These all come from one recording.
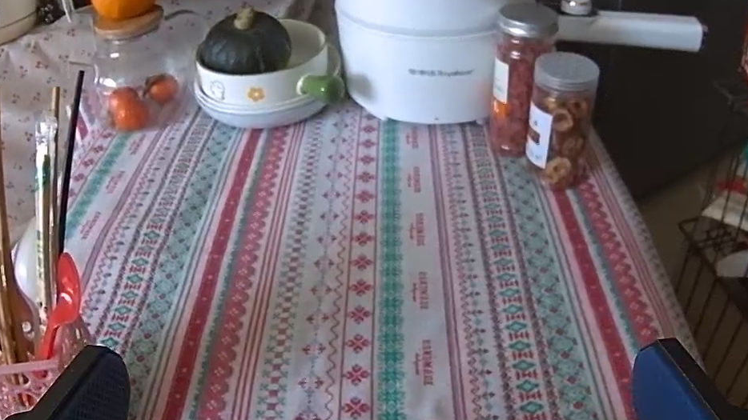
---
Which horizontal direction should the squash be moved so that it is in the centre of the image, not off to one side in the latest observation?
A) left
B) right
B
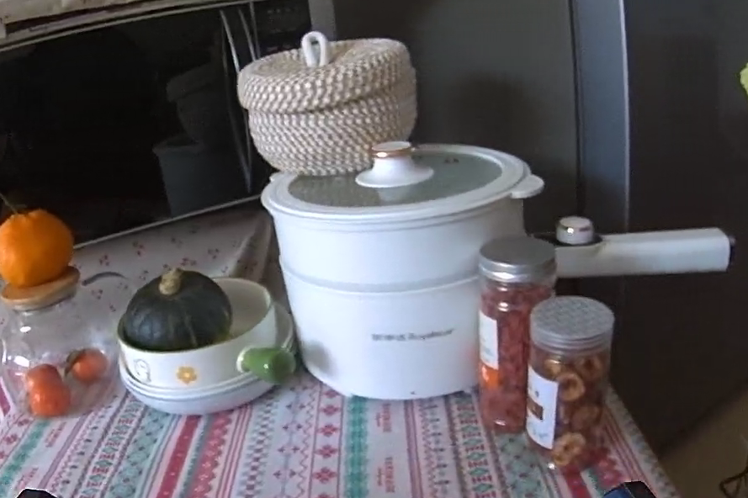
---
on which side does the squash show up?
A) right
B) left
B
